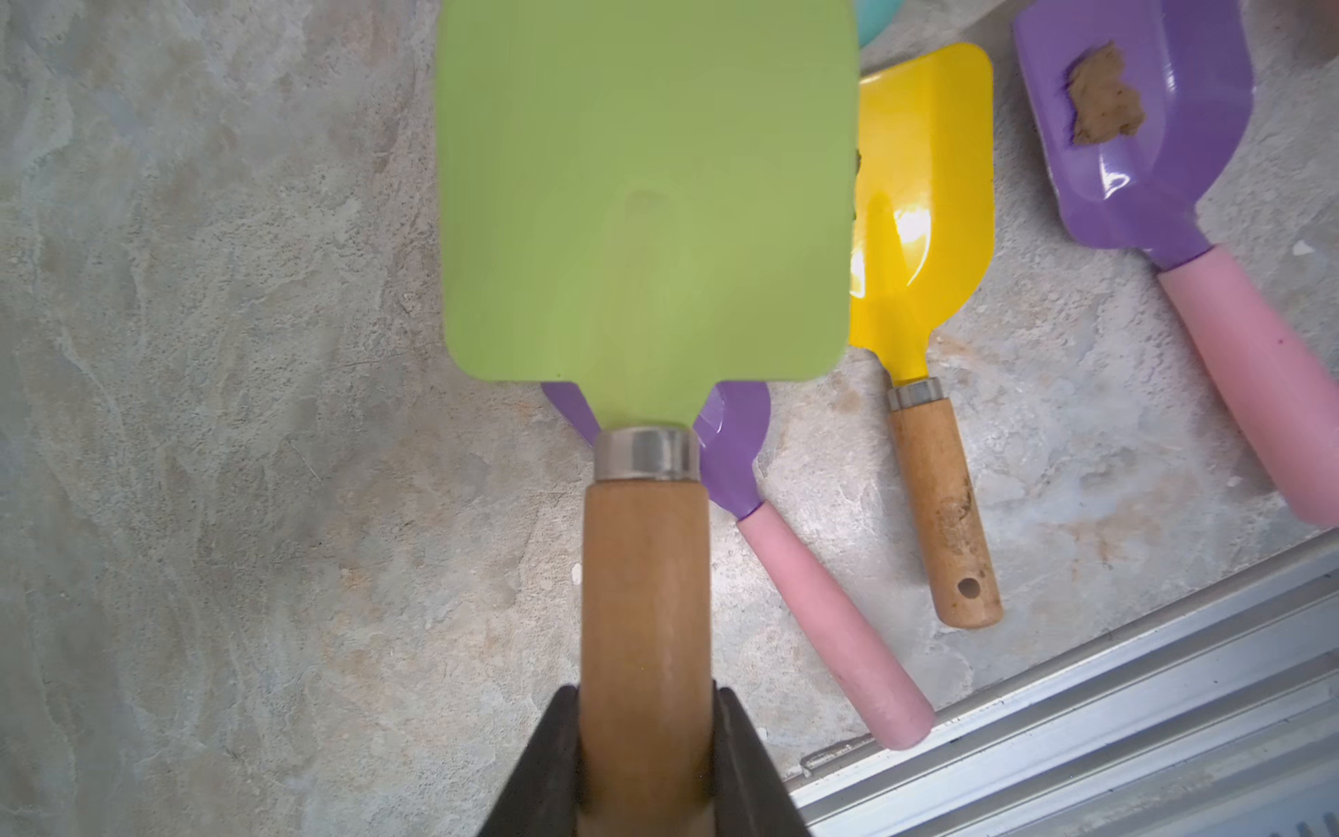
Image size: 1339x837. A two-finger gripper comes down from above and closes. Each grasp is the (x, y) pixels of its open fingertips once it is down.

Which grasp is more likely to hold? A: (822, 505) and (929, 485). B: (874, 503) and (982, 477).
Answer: B

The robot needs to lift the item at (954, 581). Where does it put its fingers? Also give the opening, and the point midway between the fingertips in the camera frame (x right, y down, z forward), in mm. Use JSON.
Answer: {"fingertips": [[872, 491], [980, 465]], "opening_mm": 42, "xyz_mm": [110, 14, 186]}

